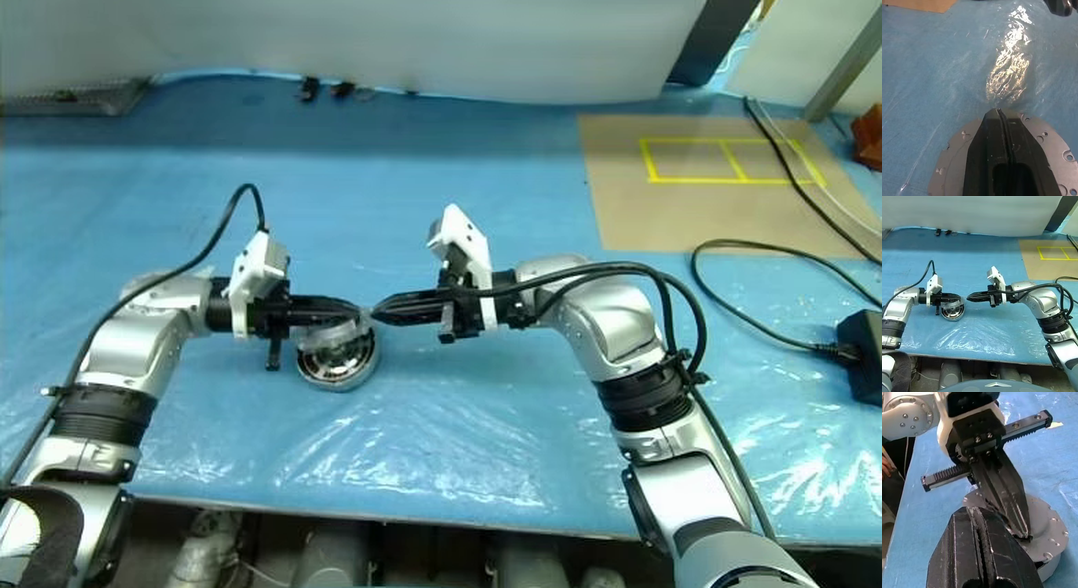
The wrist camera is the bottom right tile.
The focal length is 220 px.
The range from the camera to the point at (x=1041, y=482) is 12.2 inches.
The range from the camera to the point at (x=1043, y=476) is 12.5 inches.
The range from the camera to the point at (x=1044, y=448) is 14.4 inches.
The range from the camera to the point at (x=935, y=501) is 13.3 inches.
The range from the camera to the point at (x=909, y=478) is 16.3 inches.
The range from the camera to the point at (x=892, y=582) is 9.9 inches.
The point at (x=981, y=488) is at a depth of 6.8 inches.
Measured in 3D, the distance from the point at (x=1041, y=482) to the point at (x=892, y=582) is 9.1 inches.
